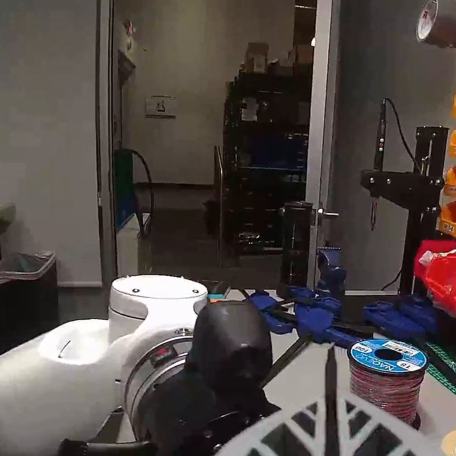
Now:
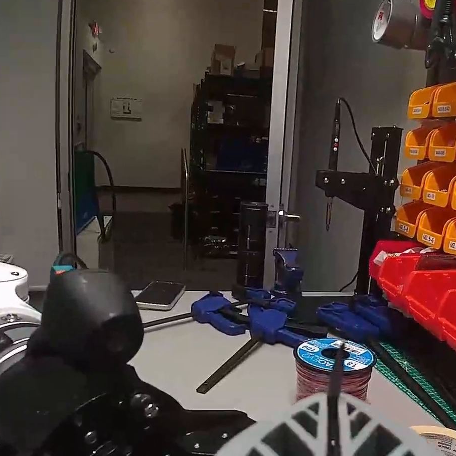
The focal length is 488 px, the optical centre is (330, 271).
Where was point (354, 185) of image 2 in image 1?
[400, 185]
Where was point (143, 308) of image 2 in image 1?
hidden
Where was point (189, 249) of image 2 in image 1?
[224, 246]
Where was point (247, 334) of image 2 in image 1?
[294, 333]
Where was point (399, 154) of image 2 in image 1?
[444, 154]
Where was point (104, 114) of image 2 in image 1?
[139, 112]
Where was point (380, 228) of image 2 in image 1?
[425, 227]
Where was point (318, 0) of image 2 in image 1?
out of view
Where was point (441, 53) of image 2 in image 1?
out of view
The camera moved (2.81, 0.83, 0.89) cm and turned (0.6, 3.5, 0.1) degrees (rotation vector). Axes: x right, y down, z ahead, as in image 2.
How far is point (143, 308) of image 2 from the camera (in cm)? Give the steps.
In image 1: hidden, so can't triangulate
Depth ~ 91.7 cm
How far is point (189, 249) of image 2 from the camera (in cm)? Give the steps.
In image 1: (224, 246)
Lens distortion: small
With the camera's turn undone = (224, 246) rotated by (-0.6, -3.5, -0.1) degrees = (192, 251)
Parallax in x = 192 - 189 = 3 px, too small to triangulate
Depth ~ 447.5 cm
